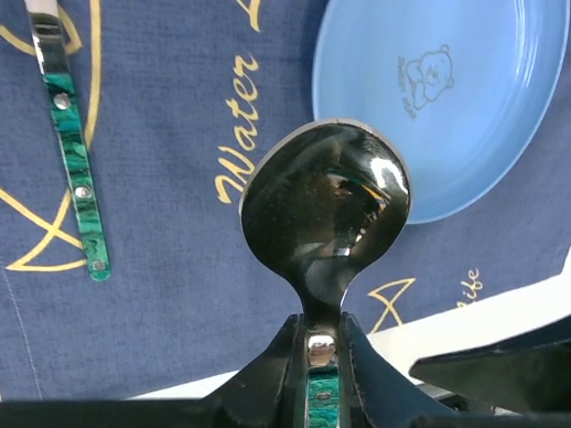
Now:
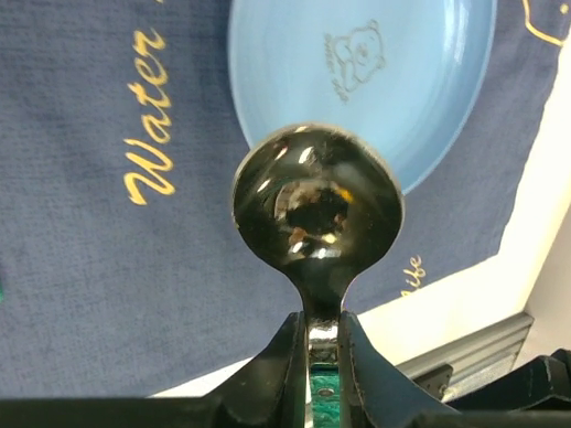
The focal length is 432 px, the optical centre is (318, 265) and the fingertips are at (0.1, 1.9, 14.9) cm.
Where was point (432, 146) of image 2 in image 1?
[496, 162]
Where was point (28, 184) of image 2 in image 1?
[139, 181]
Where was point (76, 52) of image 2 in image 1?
[187, 73]
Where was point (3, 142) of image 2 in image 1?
[125, 146]
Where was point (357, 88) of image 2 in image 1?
[426, 106]
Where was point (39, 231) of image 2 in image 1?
[143, 220]
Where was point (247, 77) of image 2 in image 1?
[326, 95]
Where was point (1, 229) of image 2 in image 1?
[115, 217]
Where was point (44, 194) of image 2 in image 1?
[151, 190]
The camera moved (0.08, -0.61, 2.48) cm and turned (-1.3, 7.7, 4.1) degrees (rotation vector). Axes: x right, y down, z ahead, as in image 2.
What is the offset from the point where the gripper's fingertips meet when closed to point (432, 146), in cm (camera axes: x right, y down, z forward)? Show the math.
Match in image 1: (496, 162)
Lens distortion: small
Corrected for the turn = (496, 162) rotated by (1.3, -7.7, -4.1) degrees = (424, 146)
Shift in x = 424 - 432 = -8 px, too small to triangulate
Depth: about 32.2 cm
Right of the camera = (x - centre x) * depth / focal length = (432 - 318) * 32.2 / 432 = 8.5 cm
Down from the camera = (y - centre y) * depth / focal length = (146 - 265) * 32.2 / 432 = -8.9 cm
Offset = (right, down, depth) - fingertips = (8.5, -8.9, 32.2) - (0.1, 1.9, 14.9) = (8.4, -10.8, 17.3) cm
Between the fingers? no
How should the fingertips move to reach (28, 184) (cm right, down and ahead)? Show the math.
Match in image 1: (139, 181)
Lens distortion: small, but the shift is too small to rely on once the turn is undone
Depth: about 20.0 cm
Right of the camera: about -13.6 cm
Down from the camera: about -3.8 cm
Offset = (right, down, depth) - fingertips = (-13.6, -3.8, 20.0) - (0.1, 1.9, 14.9) = (-13.7, -5.7, 5.1) cm
Between the fingers? no
